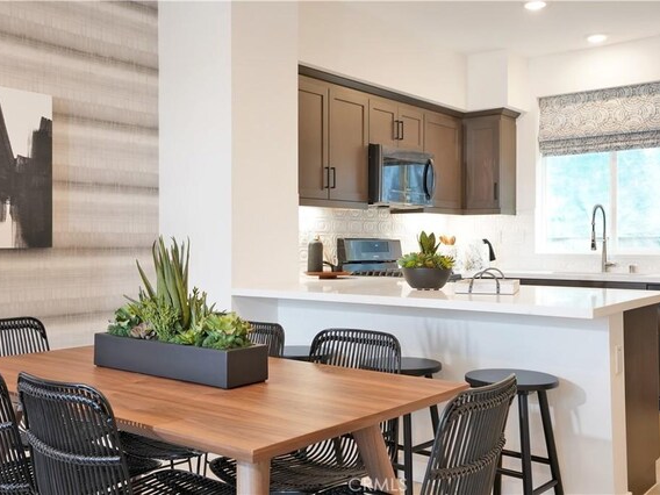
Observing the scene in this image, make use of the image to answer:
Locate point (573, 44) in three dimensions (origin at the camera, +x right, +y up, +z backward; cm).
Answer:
(194, 162, -552)

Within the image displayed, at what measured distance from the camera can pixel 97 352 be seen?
2.27m

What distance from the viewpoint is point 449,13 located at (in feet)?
15.5

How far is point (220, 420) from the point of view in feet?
5.14

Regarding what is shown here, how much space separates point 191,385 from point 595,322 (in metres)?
1.59

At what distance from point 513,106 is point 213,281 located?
10.8 feet

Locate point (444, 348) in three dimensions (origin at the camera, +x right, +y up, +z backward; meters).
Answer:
(0.51, -0.45, -3.10)

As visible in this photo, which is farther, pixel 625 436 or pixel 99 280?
pixel 99 280

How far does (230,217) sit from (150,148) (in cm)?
74

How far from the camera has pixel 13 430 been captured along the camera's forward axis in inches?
71.9

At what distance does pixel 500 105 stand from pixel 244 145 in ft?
9.31

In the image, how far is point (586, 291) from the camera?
10.7ft

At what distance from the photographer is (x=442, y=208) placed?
224 inches

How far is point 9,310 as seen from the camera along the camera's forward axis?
3235 millimetres

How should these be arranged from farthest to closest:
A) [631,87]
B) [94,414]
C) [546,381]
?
1. [631,87]
2. [546,381]
3. [94,414]

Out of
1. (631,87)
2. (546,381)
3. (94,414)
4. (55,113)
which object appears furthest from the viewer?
(631,87)

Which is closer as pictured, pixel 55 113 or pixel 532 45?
pixel 55 113

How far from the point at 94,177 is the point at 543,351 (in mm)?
2395

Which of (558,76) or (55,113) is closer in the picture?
(55,113)

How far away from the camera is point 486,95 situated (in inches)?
225

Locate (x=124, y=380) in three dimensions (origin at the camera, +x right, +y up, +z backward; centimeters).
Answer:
(-60, -39, -203)

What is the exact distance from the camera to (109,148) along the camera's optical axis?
3.70 metres

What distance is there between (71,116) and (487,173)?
354cm
